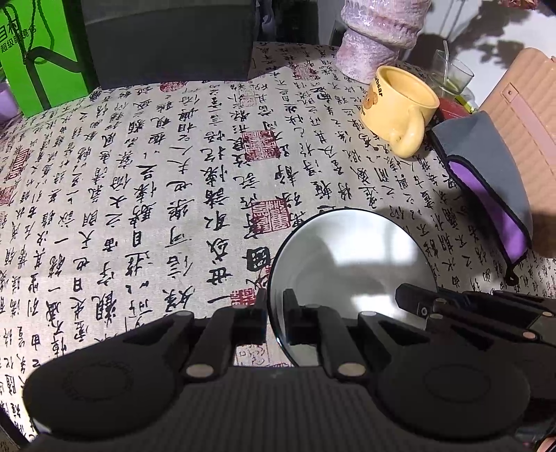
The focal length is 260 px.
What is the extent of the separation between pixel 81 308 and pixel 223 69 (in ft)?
1.189

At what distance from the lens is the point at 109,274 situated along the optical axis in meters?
0.204

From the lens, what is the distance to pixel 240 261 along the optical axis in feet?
0.748

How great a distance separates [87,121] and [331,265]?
393mm

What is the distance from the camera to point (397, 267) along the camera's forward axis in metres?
0.179

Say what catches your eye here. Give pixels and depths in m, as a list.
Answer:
- calligraphy-print tablecloth (156,195): 0.248 m

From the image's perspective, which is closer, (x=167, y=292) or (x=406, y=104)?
(x=167, y=292)

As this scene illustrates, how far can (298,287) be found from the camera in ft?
0.584

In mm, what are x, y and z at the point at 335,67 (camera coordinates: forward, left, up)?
(415, -112, 311)

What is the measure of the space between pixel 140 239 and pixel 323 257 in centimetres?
16.9

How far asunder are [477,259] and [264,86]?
1.270ft

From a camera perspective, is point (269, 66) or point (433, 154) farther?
point (269, 66)

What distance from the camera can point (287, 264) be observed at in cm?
15.9

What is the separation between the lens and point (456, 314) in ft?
0.364

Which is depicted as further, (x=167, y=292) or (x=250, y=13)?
(x=250, y=13)

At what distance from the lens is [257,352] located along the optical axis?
0.193 m

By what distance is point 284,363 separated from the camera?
0.192 meters

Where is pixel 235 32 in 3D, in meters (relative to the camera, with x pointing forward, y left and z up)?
(0.274, 0.057, 0.271)
